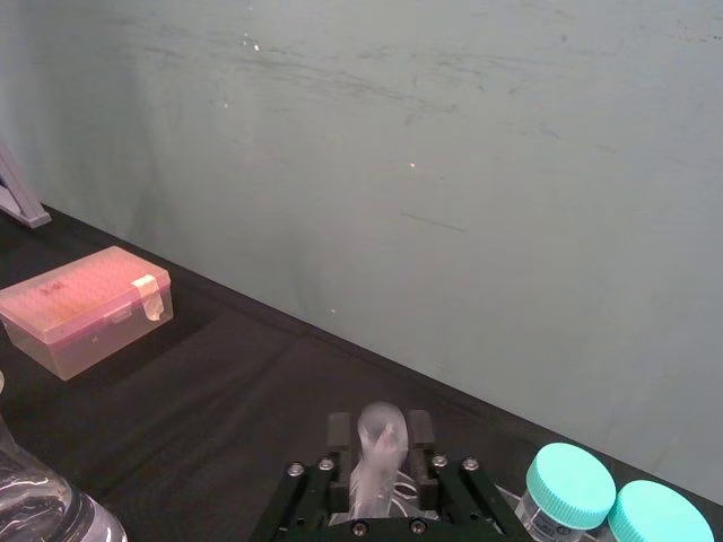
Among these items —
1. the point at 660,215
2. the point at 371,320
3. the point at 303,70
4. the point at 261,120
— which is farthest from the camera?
the point at 371,320

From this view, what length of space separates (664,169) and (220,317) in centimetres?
55.6

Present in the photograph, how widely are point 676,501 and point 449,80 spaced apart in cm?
57.6

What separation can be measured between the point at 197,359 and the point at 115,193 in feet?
3.082

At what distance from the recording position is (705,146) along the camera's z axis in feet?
1.694

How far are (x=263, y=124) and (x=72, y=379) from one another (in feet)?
1.904

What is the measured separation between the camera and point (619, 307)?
2.143 feet

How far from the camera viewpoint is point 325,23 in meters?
0.678

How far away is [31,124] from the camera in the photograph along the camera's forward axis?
3.930 ft

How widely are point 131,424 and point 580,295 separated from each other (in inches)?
24.26

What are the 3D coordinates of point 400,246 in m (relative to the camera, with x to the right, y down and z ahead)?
(0.072, -0.045, 0.794)

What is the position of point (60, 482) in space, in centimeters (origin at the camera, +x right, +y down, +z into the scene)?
(-14.8, 10.4, 21.7)

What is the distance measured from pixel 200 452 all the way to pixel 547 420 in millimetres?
689

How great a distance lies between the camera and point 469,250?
0.731m

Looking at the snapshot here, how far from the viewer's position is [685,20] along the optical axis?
0.478m

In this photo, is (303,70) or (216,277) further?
(216,277)

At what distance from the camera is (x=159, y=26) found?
32.78 inches

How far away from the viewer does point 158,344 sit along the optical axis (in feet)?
1.345

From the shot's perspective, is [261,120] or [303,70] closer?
[303,70]

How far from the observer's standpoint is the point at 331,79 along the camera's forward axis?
713mm

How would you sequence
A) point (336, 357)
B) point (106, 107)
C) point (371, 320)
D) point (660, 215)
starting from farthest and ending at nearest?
1. point (106, 107)
2. point (371, 320)
3. point (660, 215)
4. point (336, 357)

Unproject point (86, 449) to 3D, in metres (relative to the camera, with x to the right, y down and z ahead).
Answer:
(-0.196, 0.128, 0.315)
